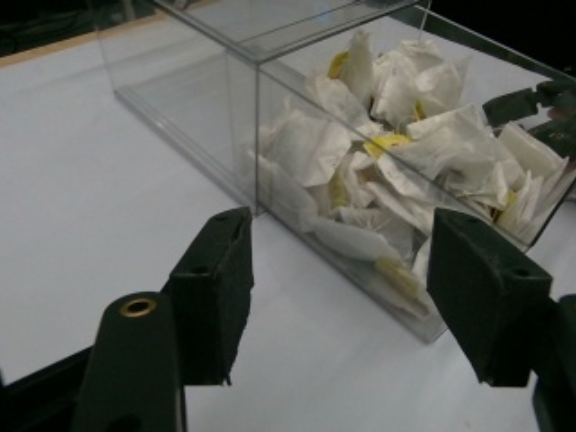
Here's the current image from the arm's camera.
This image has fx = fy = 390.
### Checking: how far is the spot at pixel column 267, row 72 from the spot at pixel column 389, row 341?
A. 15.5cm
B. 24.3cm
A

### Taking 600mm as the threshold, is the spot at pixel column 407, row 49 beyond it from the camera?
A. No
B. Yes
A

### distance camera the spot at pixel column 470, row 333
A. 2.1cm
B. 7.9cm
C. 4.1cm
B

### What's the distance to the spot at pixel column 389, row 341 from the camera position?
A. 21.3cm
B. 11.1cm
A

